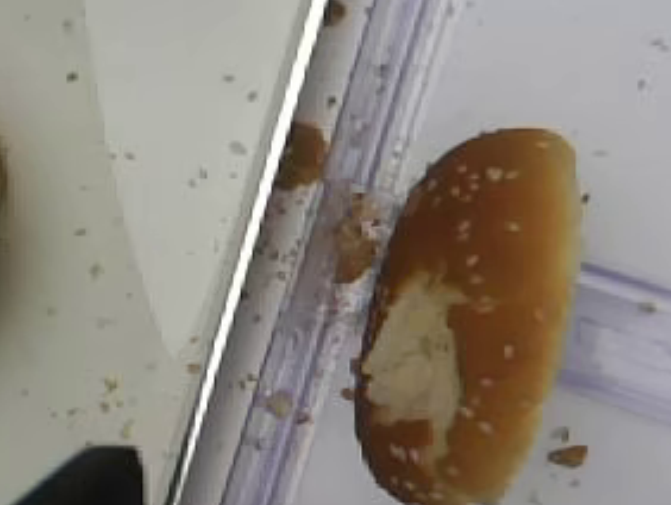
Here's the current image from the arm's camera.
**What's the depth of the torn bun at pixel [460, 318] in this frame in centimetres?**
22.9

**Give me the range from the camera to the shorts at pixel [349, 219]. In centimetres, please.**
can't see any shorts

